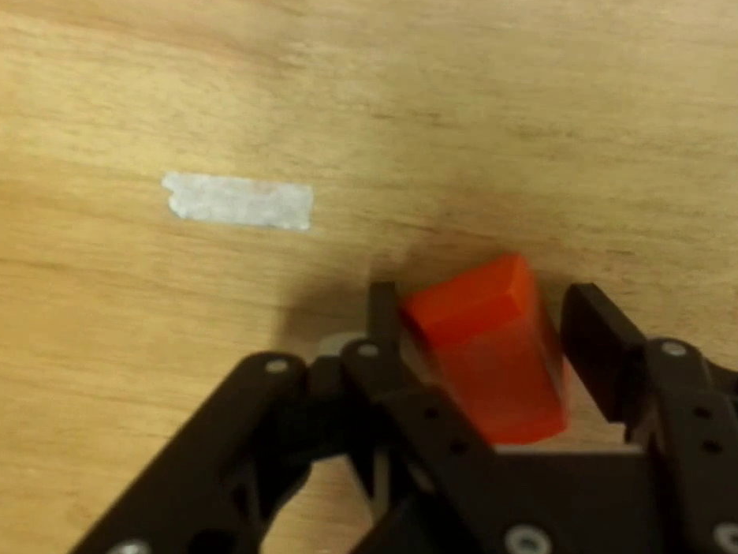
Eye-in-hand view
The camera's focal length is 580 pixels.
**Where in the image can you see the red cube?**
x=497, y=353

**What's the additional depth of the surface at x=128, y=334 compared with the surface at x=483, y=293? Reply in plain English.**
Just about 3.3 cm.

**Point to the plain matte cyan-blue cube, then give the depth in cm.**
I'd need a view that shows the plain matte cyan-blue cube, and this one doesn't.

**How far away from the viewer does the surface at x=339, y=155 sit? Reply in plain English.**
Estimated at 15.9 cm.

